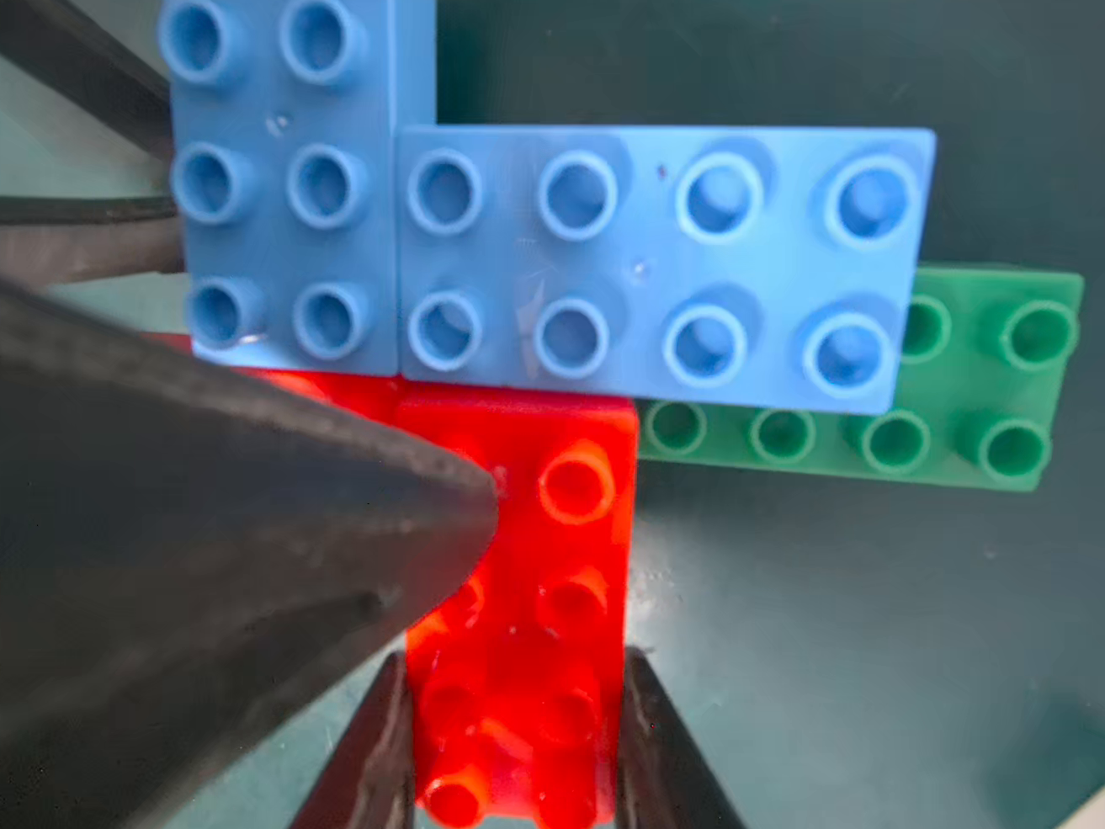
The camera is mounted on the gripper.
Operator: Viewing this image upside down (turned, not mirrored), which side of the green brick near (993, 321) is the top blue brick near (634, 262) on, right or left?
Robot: Right.
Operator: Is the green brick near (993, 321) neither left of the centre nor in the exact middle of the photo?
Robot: Yes.
